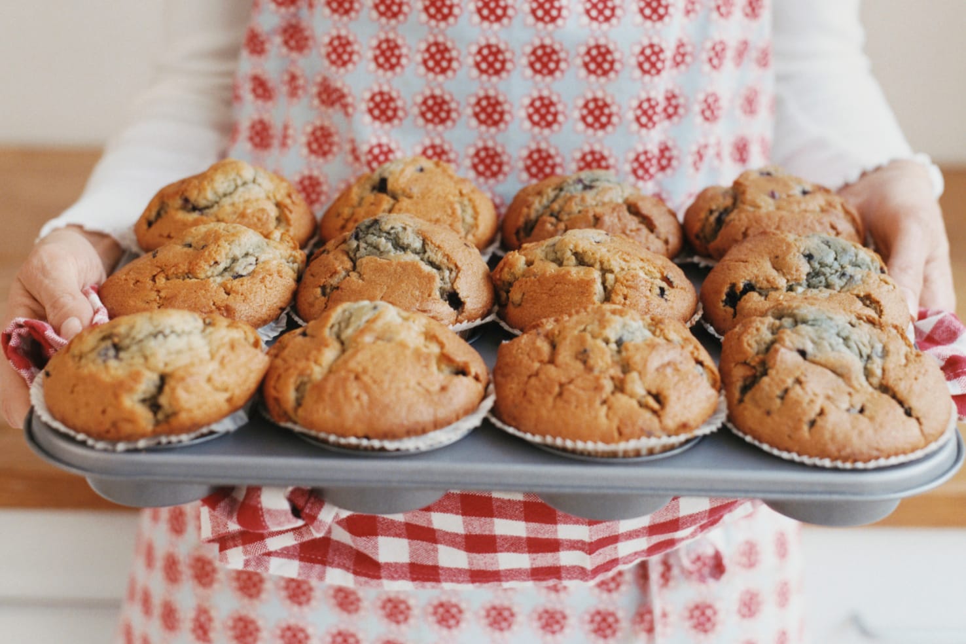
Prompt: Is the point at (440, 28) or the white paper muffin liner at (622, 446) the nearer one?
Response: the white paper muffin liner at (622, 446)

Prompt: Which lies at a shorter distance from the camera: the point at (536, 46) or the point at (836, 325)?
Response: the point at (836, 325)

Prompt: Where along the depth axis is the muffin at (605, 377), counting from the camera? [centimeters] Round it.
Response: around 45 centimeters

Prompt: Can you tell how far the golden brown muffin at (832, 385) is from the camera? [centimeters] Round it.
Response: around 45 centimeters

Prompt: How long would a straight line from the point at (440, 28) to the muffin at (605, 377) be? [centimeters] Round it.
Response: around 23 centimeters

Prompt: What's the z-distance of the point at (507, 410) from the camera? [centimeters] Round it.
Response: around 45 centimeters

